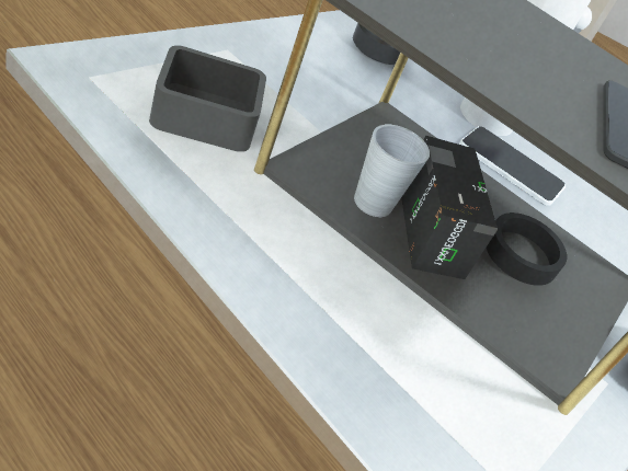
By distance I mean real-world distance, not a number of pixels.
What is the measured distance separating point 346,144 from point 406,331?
0.906 feet

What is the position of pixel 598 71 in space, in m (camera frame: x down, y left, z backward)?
(-0.171, -0.297, -0.726)

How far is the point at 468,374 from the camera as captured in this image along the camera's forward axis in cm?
69.0

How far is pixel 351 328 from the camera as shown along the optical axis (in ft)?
2.257

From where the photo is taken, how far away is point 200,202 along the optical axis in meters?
0.751

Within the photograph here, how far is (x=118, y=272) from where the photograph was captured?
148.8cm

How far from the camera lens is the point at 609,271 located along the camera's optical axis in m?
0.862

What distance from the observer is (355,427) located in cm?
61.1

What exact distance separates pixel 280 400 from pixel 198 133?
71.5 cm

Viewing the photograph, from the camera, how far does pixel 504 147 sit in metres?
1.005

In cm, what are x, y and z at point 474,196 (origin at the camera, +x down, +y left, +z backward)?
(-4.1, -16.8, -74.2)

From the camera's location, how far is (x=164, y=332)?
1.416 m

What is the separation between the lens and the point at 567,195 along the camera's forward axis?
0.982 metres

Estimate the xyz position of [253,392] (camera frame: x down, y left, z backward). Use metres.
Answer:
(0.297, 0.113, -1.376)
